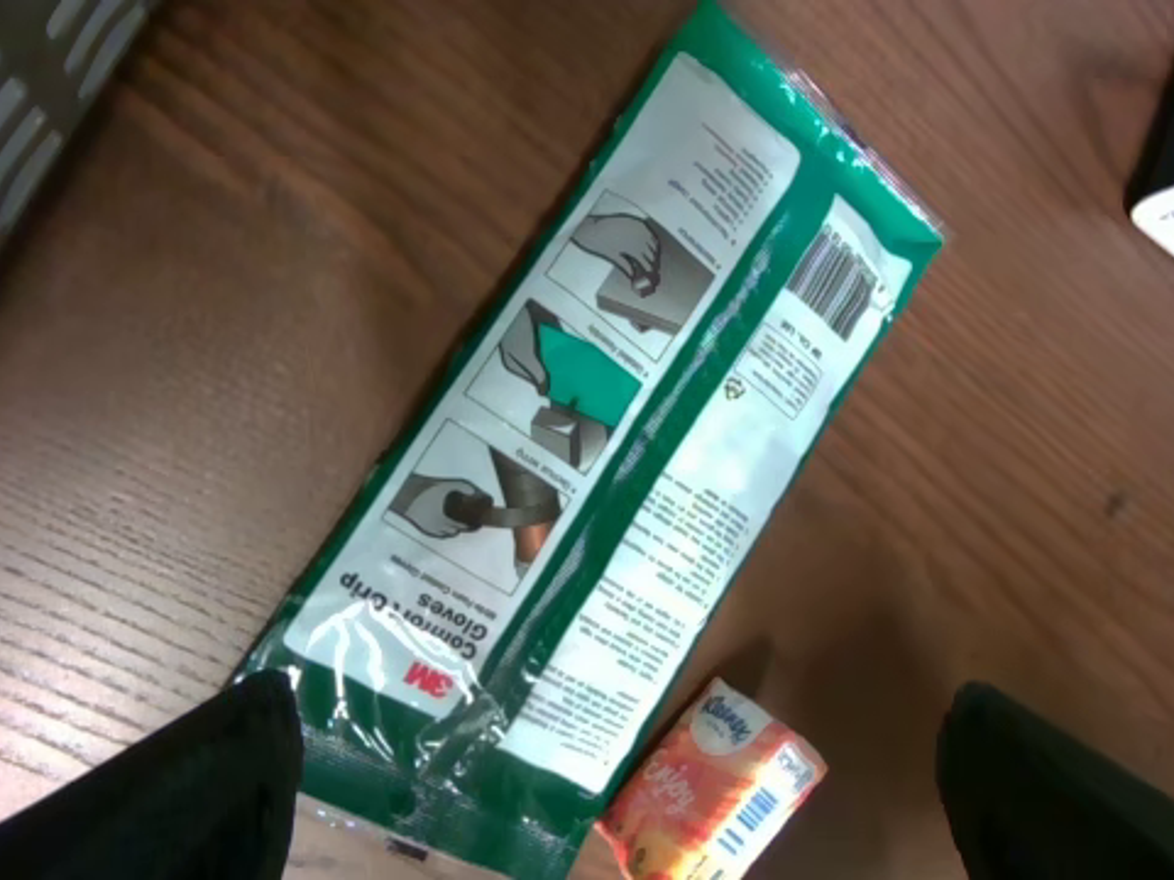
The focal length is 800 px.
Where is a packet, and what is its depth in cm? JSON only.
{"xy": [507, 595], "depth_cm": 26.7}
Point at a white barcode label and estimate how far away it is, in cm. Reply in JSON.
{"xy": [832, 282], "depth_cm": 30.7}
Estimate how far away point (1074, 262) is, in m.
0.374
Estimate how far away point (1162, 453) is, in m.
0.409
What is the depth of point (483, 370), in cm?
25.9
